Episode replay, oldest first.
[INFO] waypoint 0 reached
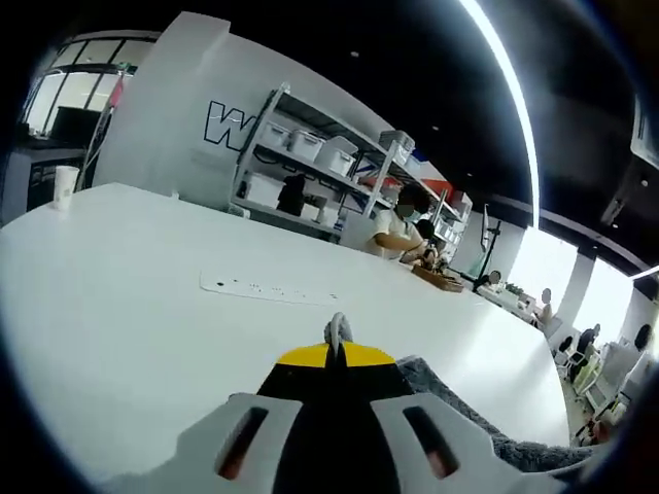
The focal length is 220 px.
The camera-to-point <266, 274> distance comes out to 0.4m.
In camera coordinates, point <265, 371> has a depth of 0.2m.
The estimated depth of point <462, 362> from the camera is 0.3m.
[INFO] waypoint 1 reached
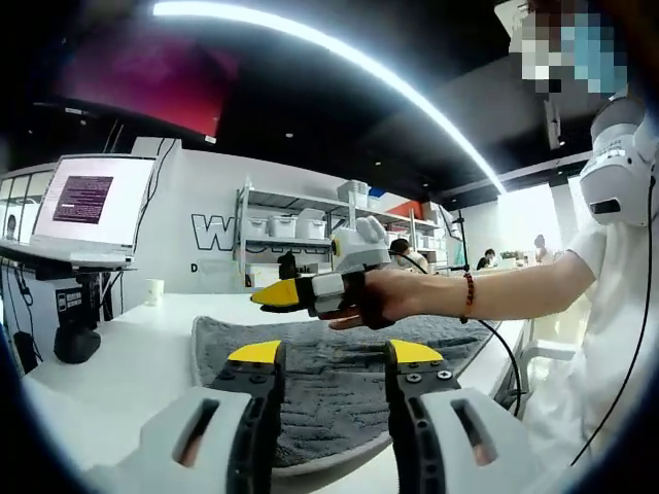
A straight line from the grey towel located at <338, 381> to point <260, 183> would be 3.2m long.
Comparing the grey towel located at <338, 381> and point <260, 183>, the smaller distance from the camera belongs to the grey towel located at <338, 381>.
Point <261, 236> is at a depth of 2.3m.
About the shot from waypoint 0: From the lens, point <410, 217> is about 1.5m away.
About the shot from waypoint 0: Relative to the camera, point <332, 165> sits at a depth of 2.1m.
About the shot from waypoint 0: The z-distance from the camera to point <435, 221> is 3.4m.
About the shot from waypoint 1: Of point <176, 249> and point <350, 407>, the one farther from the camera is point <176, 249>.
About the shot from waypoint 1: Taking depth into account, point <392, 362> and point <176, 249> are 2.9m apart.
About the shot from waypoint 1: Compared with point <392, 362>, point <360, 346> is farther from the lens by 0.2m.
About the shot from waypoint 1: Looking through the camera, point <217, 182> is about 2.6m away.
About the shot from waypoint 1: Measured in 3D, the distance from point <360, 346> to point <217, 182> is 3.0m.
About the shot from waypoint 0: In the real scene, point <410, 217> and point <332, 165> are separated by 1.0m, point to point.
